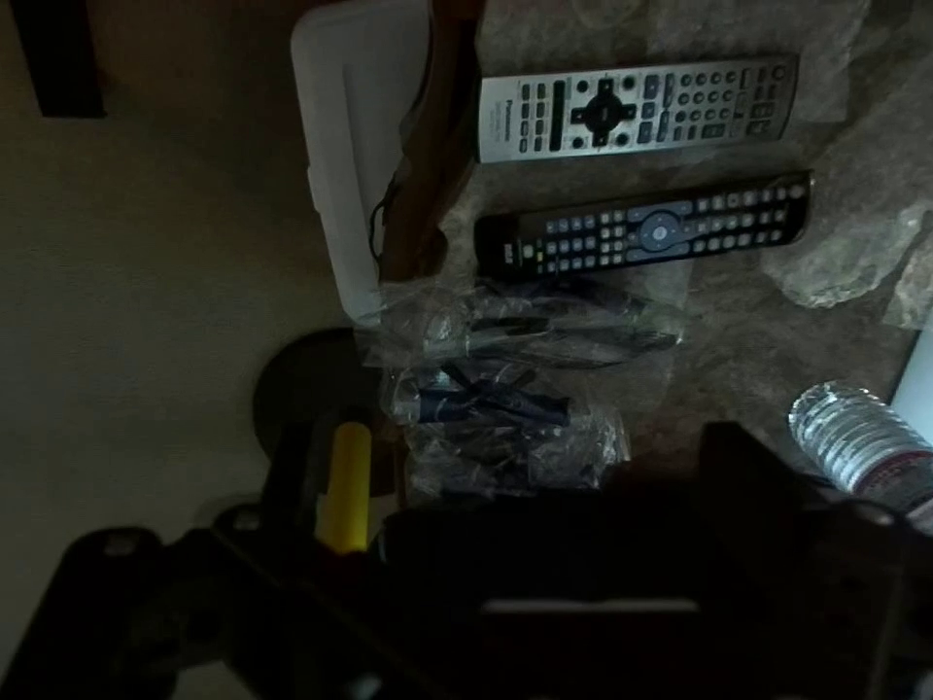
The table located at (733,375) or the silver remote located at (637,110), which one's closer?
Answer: the silver remote
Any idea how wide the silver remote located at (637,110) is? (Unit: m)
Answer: approximately 0.049 m
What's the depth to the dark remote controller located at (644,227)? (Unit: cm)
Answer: approximately 45.8 cm
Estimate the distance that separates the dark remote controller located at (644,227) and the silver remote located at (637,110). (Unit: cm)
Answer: approximately 7.5 cm
